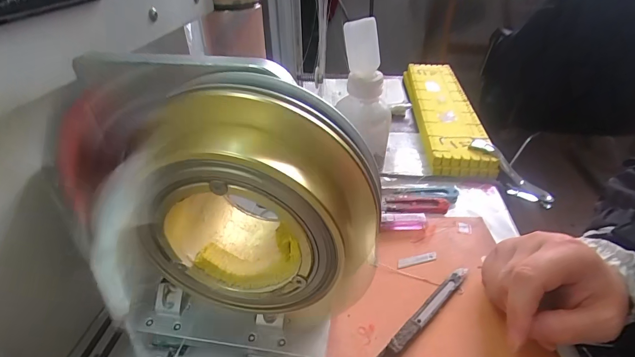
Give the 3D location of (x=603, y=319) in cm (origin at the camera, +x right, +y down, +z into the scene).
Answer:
(18.3, 9.1, 22.1)

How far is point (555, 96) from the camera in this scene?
45.91 inches

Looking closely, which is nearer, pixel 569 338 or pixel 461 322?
pixel 569 338

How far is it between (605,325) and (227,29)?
1.321 ft

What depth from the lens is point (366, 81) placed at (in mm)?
369

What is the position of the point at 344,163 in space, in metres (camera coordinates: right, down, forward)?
(0.011, -0.006, 0.137)

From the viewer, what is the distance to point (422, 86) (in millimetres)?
613

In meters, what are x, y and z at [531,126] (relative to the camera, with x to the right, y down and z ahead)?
(0.766, -0.185, 1.233)

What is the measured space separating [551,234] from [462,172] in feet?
0.628

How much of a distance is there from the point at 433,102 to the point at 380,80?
8.32 inches

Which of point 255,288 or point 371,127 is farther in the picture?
point 371,127

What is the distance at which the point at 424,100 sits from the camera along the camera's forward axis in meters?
0.559

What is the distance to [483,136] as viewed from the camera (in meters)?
0.468

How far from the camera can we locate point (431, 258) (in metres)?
0.326

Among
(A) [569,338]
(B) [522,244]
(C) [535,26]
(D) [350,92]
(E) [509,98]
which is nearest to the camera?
(A) [569,338]

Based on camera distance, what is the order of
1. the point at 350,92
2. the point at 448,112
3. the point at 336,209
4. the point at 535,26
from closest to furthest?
the point at 336,209, the point at 350,92, the point at 448,112, the point at 535,26

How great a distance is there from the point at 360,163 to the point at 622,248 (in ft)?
0.889

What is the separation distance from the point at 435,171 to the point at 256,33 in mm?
273

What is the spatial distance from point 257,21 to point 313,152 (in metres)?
0.297

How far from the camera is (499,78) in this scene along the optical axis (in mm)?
1196

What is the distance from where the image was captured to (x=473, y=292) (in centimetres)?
29.2

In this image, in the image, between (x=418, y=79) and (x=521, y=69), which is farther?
(x=521, y=69)

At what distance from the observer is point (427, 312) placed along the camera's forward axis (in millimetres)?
277
